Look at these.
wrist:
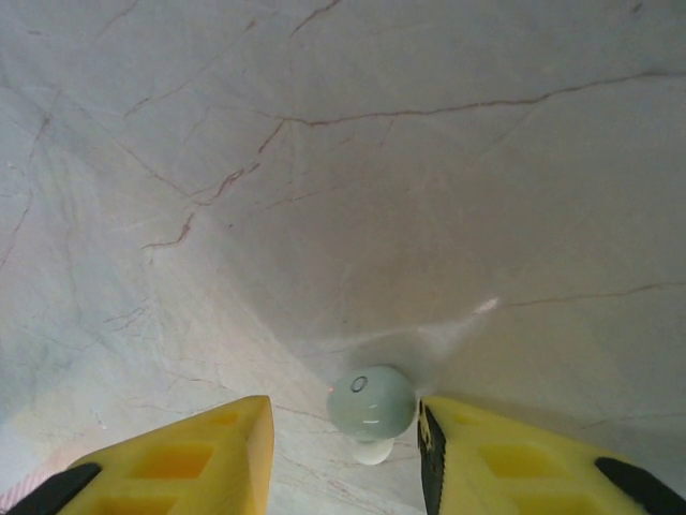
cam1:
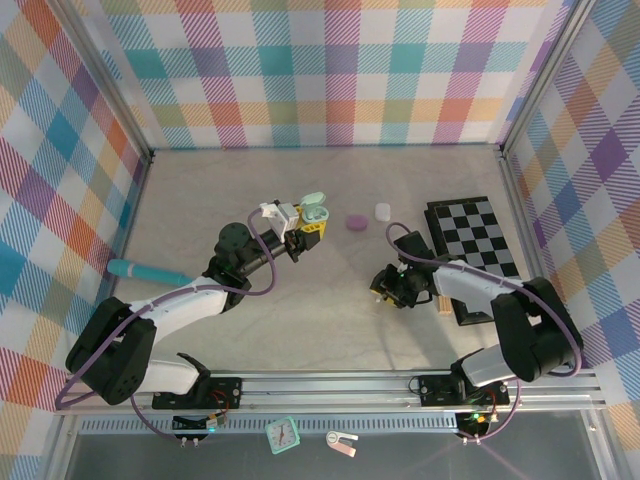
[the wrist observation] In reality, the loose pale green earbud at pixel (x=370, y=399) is 2.0 centimeters wide.
